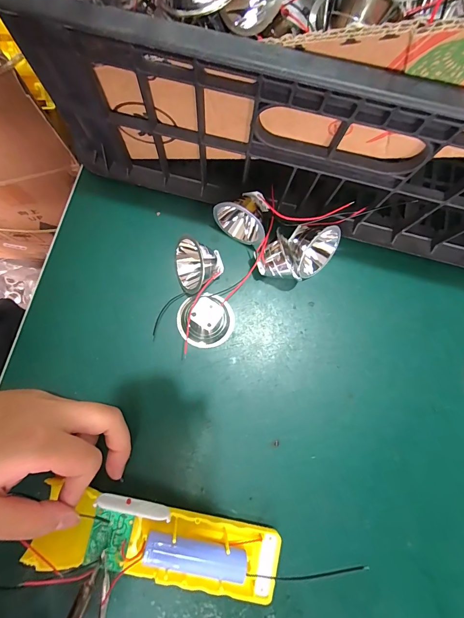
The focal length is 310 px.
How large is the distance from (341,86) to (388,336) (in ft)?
0.616

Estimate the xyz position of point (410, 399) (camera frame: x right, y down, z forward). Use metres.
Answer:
(0.138, 0.071, 0.253)

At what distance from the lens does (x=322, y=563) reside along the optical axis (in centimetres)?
23.0

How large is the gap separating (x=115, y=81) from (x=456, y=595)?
0.409 meters

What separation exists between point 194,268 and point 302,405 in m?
0.139

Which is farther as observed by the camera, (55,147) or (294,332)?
(55,147)

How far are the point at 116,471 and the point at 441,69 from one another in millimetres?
282

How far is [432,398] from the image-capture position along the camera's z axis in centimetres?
25.4

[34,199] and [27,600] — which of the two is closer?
[27,600]

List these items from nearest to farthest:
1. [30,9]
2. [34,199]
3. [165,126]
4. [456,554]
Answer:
[30,9]
[165,126]
[456,554]
[34,199]

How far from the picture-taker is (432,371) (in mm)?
259

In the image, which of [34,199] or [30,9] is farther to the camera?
[34,199]

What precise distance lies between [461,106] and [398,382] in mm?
187

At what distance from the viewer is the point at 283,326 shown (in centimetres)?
26.1

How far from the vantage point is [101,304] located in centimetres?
25.8

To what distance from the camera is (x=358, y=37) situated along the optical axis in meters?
0.133

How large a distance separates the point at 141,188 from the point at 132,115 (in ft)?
0.209

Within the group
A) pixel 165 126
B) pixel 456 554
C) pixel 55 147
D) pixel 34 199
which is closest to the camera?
pixel 165 126

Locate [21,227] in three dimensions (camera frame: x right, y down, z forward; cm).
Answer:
(-43.8, -16.9, 62.9)

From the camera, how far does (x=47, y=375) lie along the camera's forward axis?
0.232m

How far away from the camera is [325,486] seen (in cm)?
24.2

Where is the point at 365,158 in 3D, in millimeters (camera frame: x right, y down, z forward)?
(81, -92, 200)

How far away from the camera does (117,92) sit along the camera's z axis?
19.3 cm
